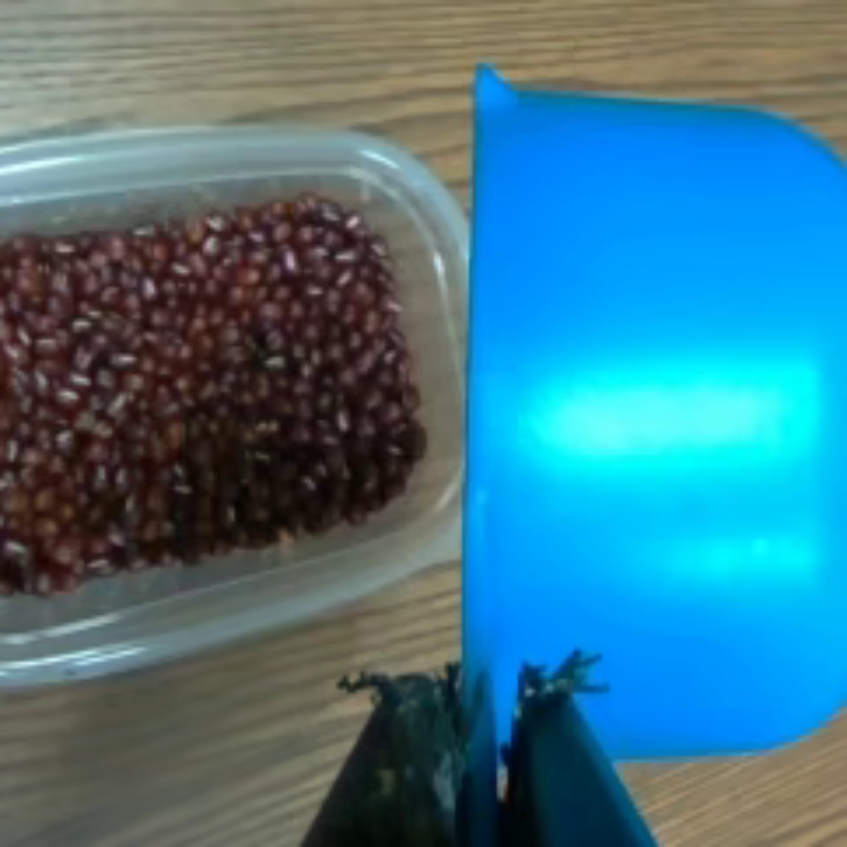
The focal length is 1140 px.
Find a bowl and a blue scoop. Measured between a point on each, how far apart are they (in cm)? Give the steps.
Bowl: pixel (103, 183), depth ≈ 26.4 cm
Blue scoop: pixel (722, 610), depth ≈ 10.5 cm
Gap in the image plane ≈ 12.8 cm
Depth gap = 26.4 - 10.5 = 15.9 cm
Distance = √(gap in the image plane² + depth gap²) = √(12.8² + 15.9²) = 20.4 cm
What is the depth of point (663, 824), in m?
0.392
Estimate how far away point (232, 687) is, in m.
0.331
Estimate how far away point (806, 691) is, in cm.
11.1
